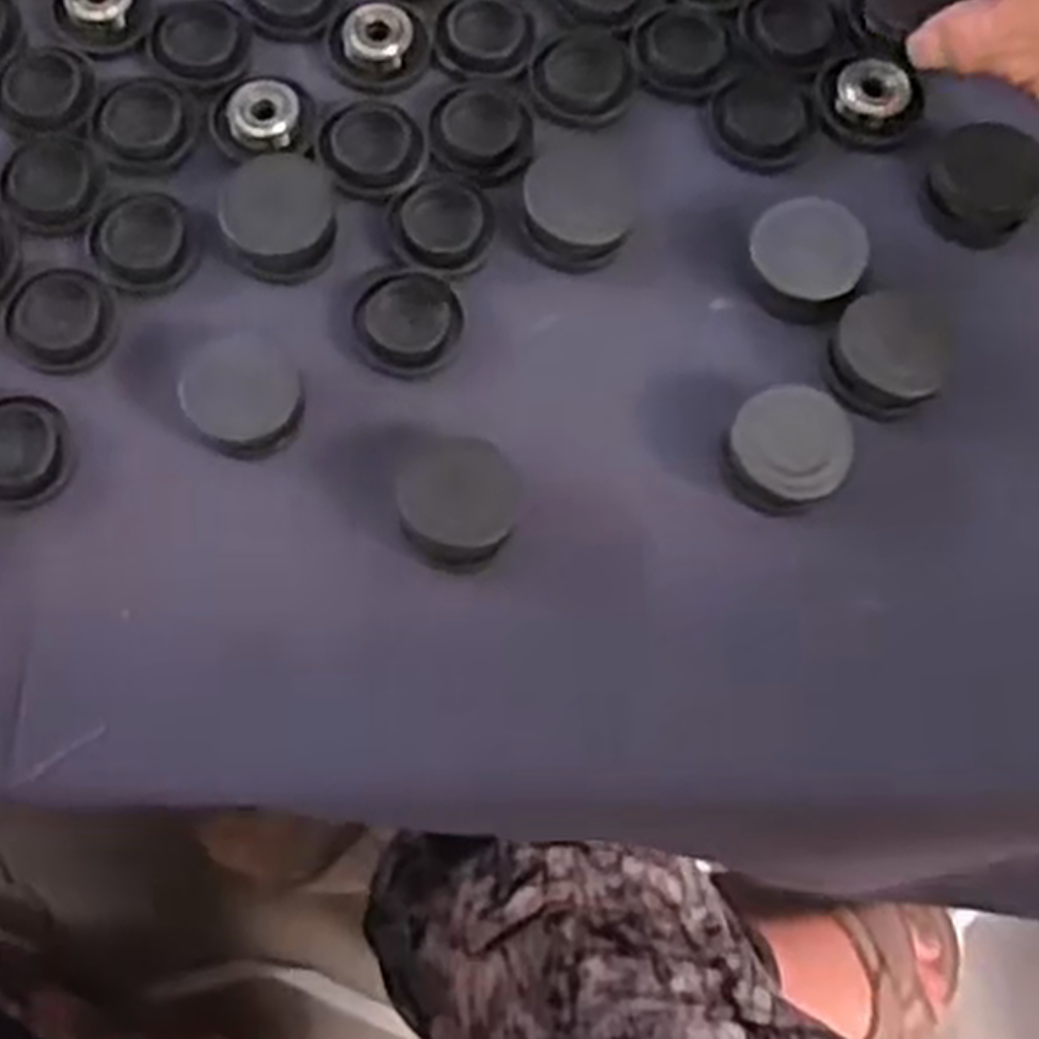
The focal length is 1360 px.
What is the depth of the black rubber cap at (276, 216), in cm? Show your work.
Edge pixels: (277, 153), (277, 279)
True size ≈ 3.7 cm
Size in the image = 279 - 153 = 126 px
Depth = focal length · true size / size in the image = 1360 · 3.7 / 126 = 39.9 cm
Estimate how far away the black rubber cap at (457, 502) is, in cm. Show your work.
Edge pixels: (458, 438), (459, 566)
True size ≈ 3.5 cm
Size in the image = √((459 - 458)² + (566 - 438)²) = 128 px
Depth = focal length · true size / size in the image = 1360 · 3.5 / 128 = 37.2 cm
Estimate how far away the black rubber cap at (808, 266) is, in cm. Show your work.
Edge pixels: (810, 195), (809, 322)
True size ≈ 3.7 cm
Size in the image = √((810 - 809)² + (322 - 195)²) = 127 px
Depth = focal length · true size / size in the image = 1360 · 3.7 / 127 = 39.6 cm
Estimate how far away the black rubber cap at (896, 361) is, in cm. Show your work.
Edge pixels: (888, 290), (888, 417)
True size ≈ 3.6 cm
Size in the image = 417 - 290 = 127 px
Depth = focal length · true size / size in the image = 1360 · 3.6 / 127 = 38.6 cm
